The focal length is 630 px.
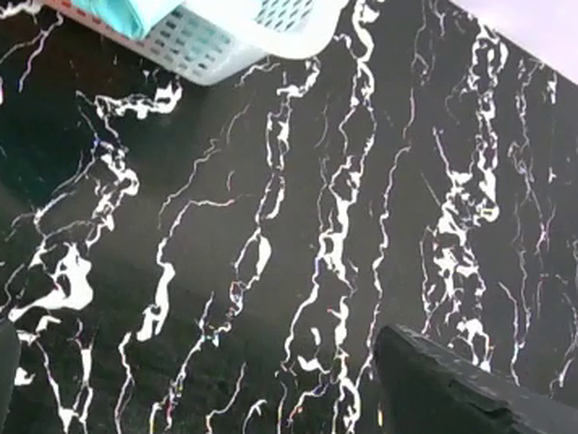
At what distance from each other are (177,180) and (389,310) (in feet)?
0.581

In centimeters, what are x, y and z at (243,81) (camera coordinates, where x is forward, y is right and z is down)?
(47.2, -3.4, -9.9)

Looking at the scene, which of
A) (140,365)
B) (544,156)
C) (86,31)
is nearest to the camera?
(140,365)

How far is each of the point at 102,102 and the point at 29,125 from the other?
0.052 m

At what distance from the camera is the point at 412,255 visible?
0.491 metres

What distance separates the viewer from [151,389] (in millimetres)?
352

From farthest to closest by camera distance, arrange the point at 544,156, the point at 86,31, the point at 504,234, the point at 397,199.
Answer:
1. the point at 544,156
2. the point at 504,234
3. the point at 397,199
4. the point at 86,31

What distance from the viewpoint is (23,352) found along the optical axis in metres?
0.323

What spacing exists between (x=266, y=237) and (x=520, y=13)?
0.369 m

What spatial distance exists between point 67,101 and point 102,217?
8.1cm

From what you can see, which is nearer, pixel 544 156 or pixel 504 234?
pixel 504 234

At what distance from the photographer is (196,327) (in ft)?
1.247

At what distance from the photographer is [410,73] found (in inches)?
22.32

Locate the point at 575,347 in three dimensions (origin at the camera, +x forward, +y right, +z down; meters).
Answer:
(0.544, 0.233, 0.108)

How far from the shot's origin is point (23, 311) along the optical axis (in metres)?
0.331

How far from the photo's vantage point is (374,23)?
22.37 inches

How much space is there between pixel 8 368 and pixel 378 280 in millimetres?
355

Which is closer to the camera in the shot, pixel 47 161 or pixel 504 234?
pixel 47 161

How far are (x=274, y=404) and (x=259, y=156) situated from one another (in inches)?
6.78

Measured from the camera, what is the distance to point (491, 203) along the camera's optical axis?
557 millimetres

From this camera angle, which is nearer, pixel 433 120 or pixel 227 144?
pixel 227 144

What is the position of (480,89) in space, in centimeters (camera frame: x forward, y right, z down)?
(60.7, 17.1, -11.4)

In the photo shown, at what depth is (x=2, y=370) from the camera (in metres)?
0.130
